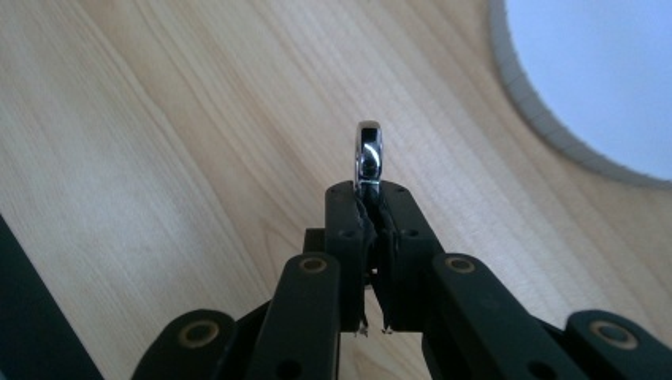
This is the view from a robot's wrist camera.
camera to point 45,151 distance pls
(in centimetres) 16.5 centimetres.
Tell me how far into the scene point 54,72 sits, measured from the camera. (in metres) 0.168 metres.
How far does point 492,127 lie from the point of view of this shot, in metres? 0.166 metres.
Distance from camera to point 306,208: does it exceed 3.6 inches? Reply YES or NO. YES.
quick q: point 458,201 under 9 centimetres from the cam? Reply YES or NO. NO.
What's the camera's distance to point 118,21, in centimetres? 17.0 centimetres.
